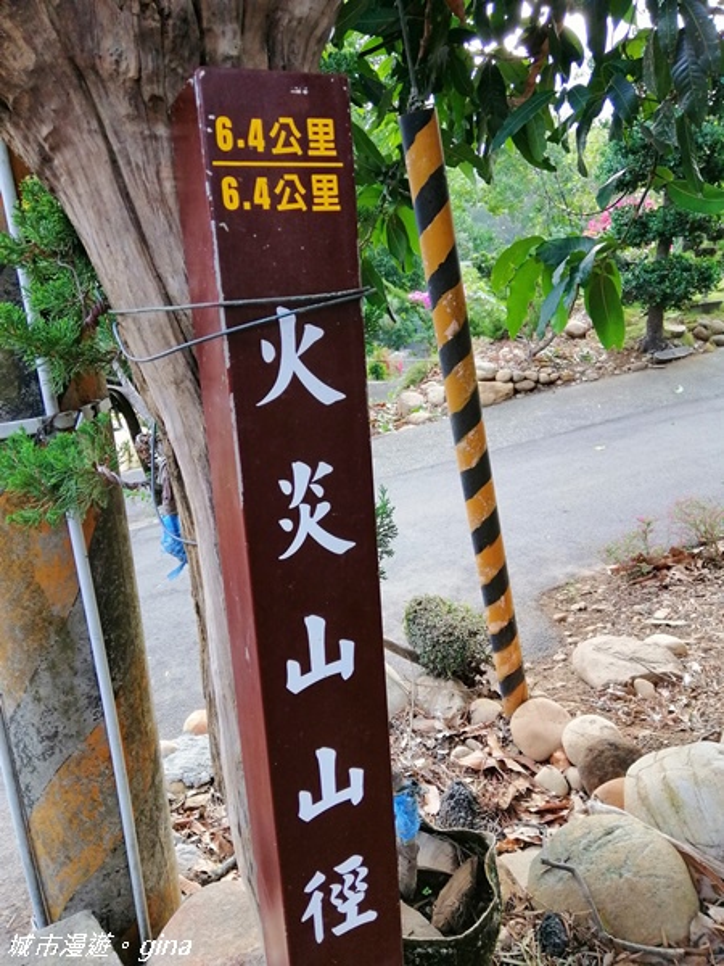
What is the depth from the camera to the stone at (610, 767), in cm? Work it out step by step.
Edges: (580, 782), (641, 750)
True span across the view ~ 20.0 cm
Apparent span = sqrt((641 - 580)**2 + (782 - 750)**2) = 69 px
Focal length ~ 720 px
Depth = focal length * true span / apparent span = 720 * 20.0 / 69 = 208.7 cm
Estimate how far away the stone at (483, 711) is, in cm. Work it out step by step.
Edges: (469, 711), (502, 711)
True span across the view ~ 11.3 cm
Apparent span = 502 - 469 = 33 px
Depth = focal length * true span / apparent span = 720 * 11.3 / 33 = 246.5 cm
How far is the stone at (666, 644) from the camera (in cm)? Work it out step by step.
Edges: (648, 636), (687, 654)
True span across the view ~ 14.7 cm
Apparent span = sqrt((687 - 648)**2 + (654 - 636)**2) = 43 px
Depth = focal length * true span / apparent span = 720 * 14.7 / 43 = 246.1 cm
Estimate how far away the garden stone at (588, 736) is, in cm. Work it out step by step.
Edges: (566, 756), (616, 726)
True span across the view ~ 18.2 cm
Apparent span = sqrt((616 - 566)**2 + (756 - 726)**2) = 58 px
Depth = focal length * true span / apparent span = 720 * 18.2 / 58 = 225.9 cm
